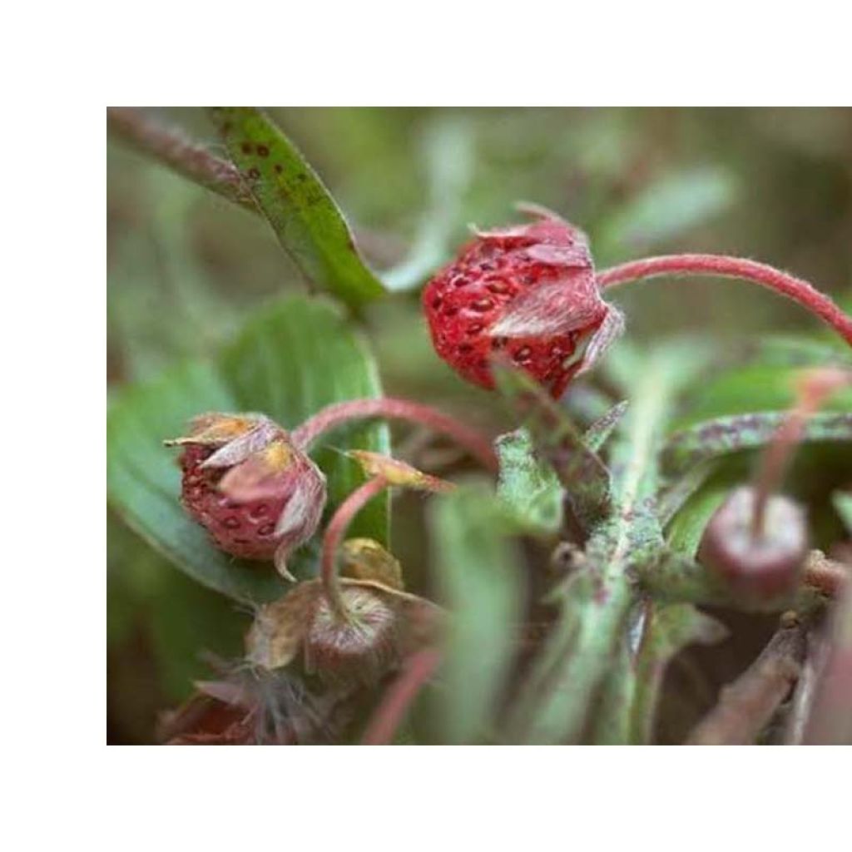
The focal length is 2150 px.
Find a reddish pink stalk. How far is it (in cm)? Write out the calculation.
Location: (398, 414)
Edge pixels: (309, 418), (490, 441)
Apparent span = √((490 − 309)² + (441 − 418)²) = 182 px
Real span ≈ 1.2 cm
Distance from the camera = focal length × real span ÷ apparent span = 2150 × 1.2 ÷ 182 = 14.2 cm
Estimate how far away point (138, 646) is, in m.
0.18
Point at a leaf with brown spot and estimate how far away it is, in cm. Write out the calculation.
Location: (296, 204)
Edge pixels: (226, 106), (364, 300)
Apparent span = √((364 − 226)² + (300 − 106)²) = 238 px
Real span ≈ 1.6 cm
Distance from the camera = focal length × real span ÷ apparent span = 2150 × 1.6 ÷ 238 = 14.5 cm
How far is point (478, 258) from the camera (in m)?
0.14
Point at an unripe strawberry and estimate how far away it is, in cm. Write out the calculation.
Location: (522, 304)
Edge pixels: (426, 312), (613, 309)
Apparent span = √((613 − 426)² + (312 − 309)²) = 187 px
Real span ≈ 1.2 cm
Distance from the camera = focal length × real span ÷ apparent span = 2150 × 1.2 ÷ 187 = 13.8 cm
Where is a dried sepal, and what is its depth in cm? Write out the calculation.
Location: (339, 636)
Edge pixels: (245, 639), (438, 620)
Apparent span = √((438 − 245)² + (639 − 620)²) = 194 px
Real span ≈ 1.2 cm
Distance from the camera = focal length × real span ÷ apparent span = 2150 × 1.2 ÷ 194 = 13.3 cm
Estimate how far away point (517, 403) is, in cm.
12.3
